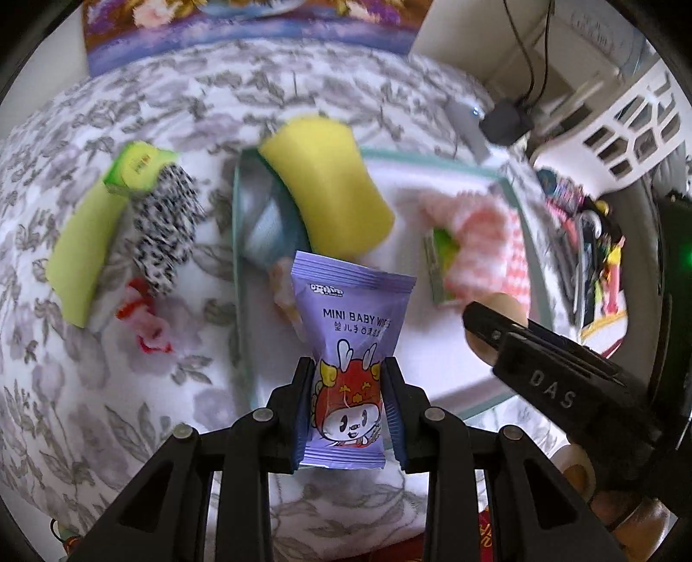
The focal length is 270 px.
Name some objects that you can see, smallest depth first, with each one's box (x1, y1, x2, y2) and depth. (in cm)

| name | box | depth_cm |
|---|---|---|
| leopard print scrunchie | [132, 164, 205, 294] | 13.8 |
| yellow sponge | [259, 116, 395, 260] | 14.1 |
| pink checkered cloth | [421, 192, 531, 316] | 17.3 |
| green small box | [424, 228, 460, 306] | 20.3 |
| white tray | [236, 149, 552, 418] | 20.8 |
| black power adapter | [479, 99, 534, 147] | 22.3 |

